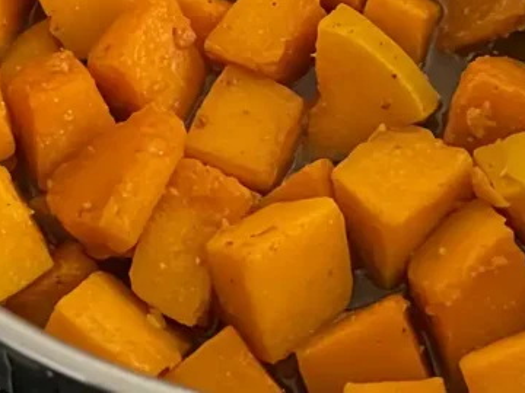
the surface at 165,13 depth value - 43.9 centimeters
dist the surface at 165,13 to the diced squash piece at pixel 474,283 - 9.2 centimeters
depth to the diced squash piece at pixel 474,283 - 40.4 centimeters
depth at the surface at 25,261 - 40.5 centimeters
estimated 3D distance, the surface at 13,106 to the surface at 298,67 - 6.4 centimeters
